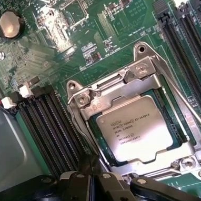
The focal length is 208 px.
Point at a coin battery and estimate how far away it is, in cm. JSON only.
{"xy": [10, 24], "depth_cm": 16.2}
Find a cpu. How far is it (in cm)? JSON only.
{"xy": [140, 128], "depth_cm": 14.1}
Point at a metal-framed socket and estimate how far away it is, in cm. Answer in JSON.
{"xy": [139, 70], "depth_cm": 13.5}
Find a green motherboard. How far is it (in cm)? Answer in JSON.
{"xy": [58, 18], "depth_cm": 15.3}
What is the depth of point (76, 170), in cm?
17.1
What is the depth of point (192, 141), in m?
0.136
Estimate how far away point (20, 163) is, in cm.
17.4
